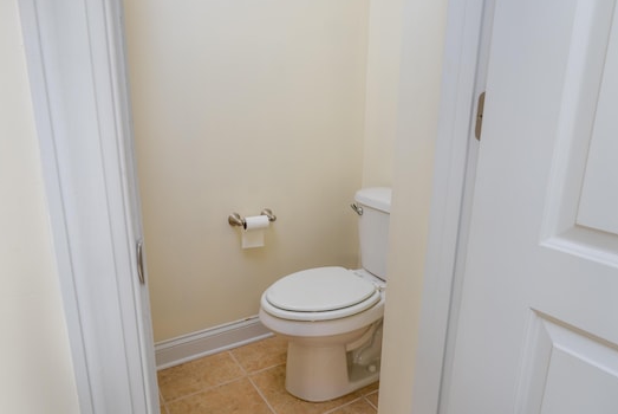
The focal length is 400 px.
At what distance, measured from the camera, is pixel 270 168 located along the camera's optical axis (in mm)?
1849

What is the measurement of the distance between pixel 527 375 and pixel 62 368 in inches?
30.8

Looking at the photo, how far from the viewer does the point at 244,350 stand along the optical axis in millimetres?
1935

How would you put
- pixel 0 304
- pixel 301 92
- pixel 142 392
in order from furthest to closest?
pixel 301 92, pixel 142 392, pixel 0 304

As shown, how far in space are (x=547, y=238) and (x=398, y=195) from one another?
44 centimetres

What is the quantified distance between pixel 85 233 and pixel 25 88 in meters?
0.18

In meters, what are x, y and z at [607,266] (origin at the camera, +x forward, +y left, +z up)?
(0.63, -0.45, -0.09)

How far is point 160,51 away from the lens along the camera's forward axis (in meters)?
1.50

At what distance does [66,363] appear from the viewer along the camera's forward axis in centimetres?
53

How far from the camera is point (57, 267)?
0.49 m

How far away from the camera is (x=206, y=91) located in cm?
163

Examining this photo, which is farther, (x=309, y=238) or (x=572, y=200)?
(x=309, y=238)

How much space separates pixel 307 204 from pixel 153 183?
2.48 ft

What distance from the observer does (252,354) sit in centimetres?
191

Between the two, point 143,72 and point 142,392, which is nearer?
point 142,392

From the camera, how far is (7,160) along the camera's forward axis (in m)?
0.46

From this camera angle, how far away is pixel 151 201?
1.59 meters

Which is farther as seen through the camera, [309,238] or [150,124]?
[309,238]

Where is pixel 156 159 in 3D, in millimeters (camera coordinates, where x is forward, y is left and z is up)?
(1577, 618, 194)

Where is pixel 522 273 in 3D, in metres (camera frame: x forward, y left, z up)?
(0.74, -0.38, -0.12)

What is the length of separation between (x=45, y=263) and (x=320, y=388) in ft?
4.46

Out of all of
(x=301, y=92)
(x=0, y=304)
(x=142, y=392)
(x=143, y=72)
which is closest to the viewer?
(x=0, y=304)

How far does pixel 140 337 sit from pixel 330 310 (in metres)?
0.98
